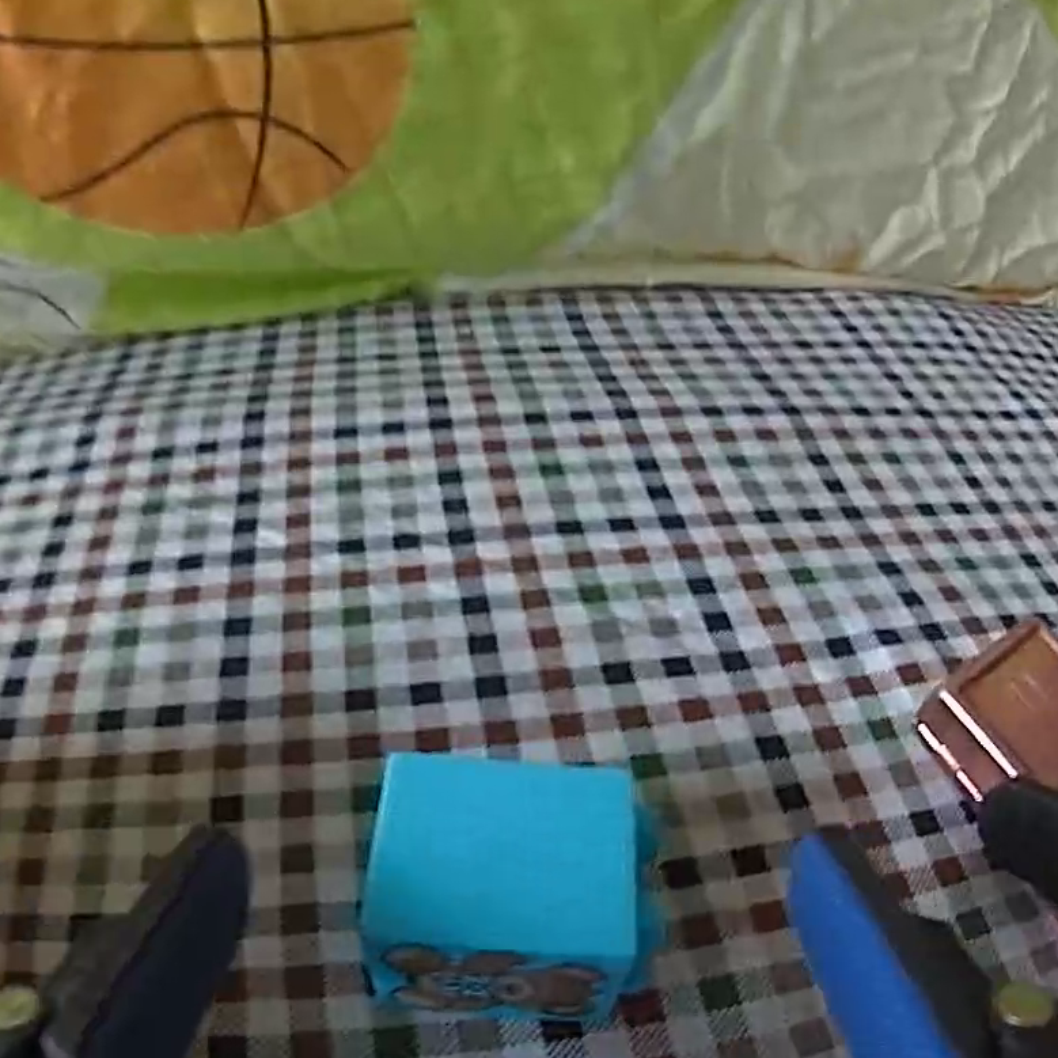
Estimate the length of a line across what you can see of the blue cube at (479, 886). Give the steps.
True size ≈ 3.9 cm
Endpoints: (365, 878), (645, 899)
Size in the image = √((645 - 365)² + (899 - 878)²) = 281 px
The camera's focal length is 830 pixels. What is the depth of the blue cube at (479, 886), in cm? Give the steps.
Distance from the camera = focal length × true size / size in the image = 830 × 3.9 / 281 = 11.5 cm
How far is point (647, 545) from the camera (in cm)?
20.6
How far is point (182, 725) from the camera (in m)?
0.162
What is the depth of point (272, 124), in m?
0.207
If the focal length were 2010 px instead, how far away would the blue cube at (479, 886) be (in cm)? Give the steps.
Distance from the camera = focal length × true size / size in the image = 2010 × 3.9 / 281 = 27.9 cm
